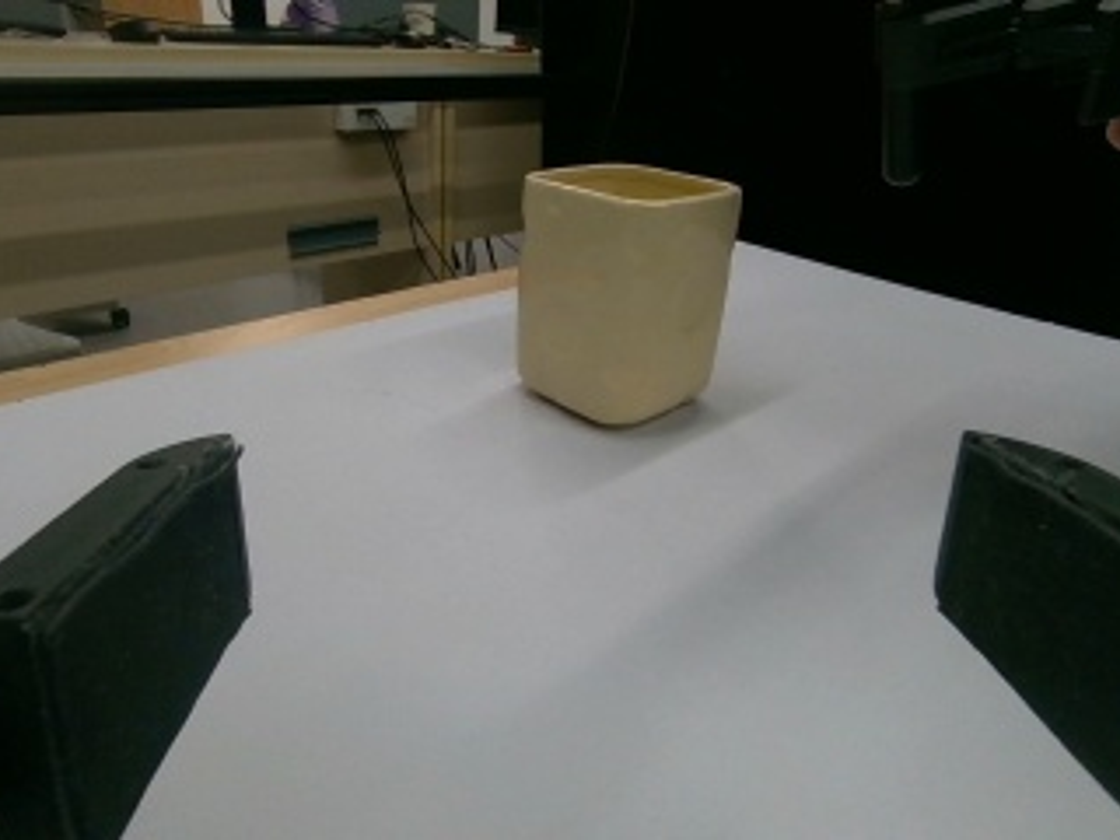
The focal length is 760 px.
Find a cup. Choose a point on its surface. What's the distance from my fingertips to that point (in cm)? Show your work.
Where the fingertips would meet: at (573, 470), depth ≈ 11.4 cm
Cup: at (628, 225), depth ≈ 31.8 cm
Forward = object depth - fingertip depth = 31.8 - 11.4 = 20.4 cm
Right of the fingertips ≈ 4.0 cm
Down from the fingertips ≈ -8.9 cm
Total distance = √(forward² + right² + down²) = √(20.4² + 4.0² + (-8.9)²) = 22.6 cm
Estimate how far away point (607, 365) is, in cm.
34.8
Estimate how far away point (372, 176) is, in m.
1.594
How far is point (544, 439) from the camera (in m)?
0.358
